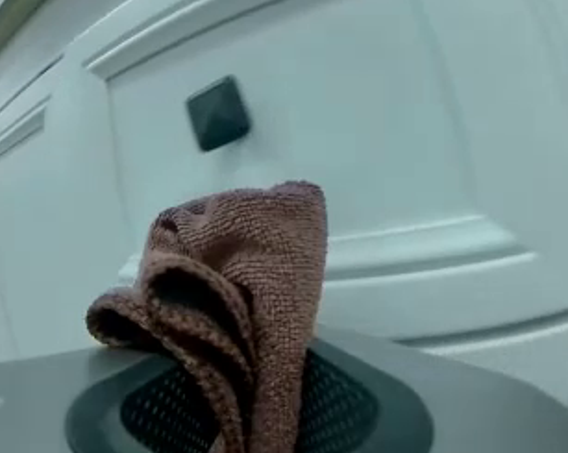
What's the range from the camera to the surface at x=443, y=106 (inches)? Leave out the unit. 4.0
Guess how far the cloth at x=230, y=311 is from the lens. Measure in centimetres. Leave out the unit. 7.7
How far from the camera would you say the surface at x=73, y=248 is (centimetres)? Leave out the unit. 19.0
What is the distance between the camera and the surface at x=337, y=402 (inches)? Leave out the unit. 3.0
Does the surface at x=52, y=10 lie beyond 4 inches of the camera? yes
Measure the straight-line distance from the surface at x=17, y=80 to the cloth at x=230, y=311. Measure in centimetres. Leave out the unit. 34.6
